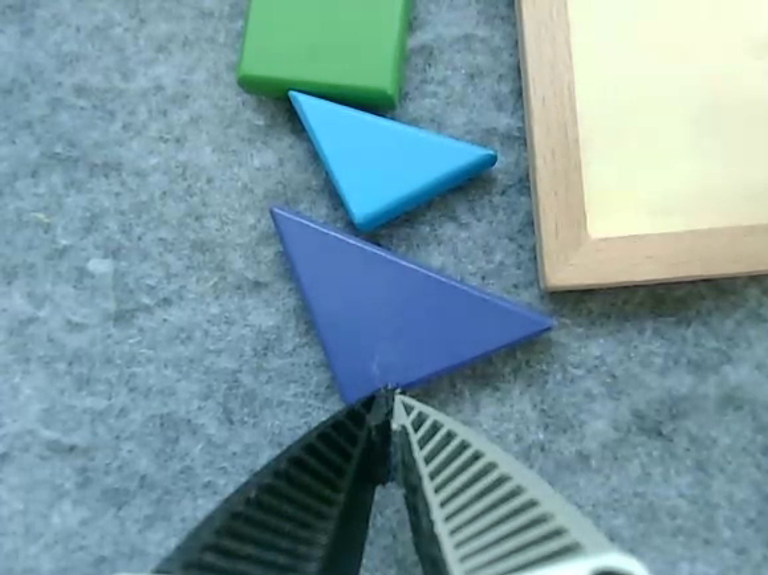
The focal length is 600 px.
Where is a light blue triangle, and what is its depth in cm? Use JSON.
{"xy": [385, 166], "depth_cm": 12.7}
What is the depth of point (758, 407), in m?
0.127
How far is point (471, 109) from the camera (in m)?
0.135
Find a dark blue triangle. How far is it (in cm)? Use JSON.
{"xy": [398, 312], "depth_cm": 12.4}
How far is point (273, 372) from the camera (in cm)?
13.4
